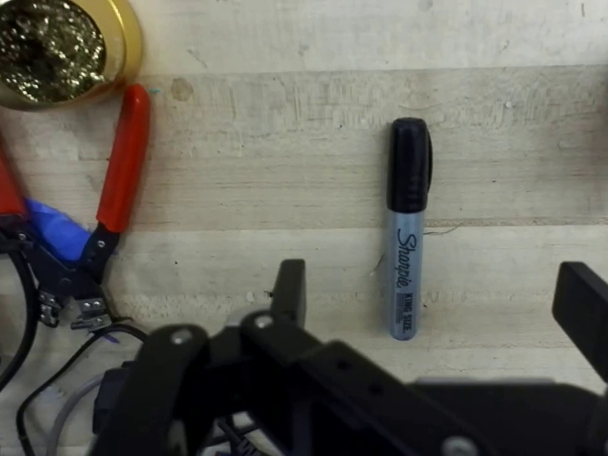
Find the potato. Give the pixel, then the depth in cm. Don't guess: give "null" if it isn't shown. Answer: null
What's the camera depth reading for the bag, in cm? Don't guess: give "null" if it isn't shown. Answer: null
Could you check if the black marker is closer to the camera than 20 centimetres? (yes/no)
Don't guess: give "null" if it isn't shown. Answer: no
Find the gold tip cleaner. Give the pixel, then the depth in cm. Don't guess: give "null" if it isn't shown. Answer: (121, 38), 23 centimetres
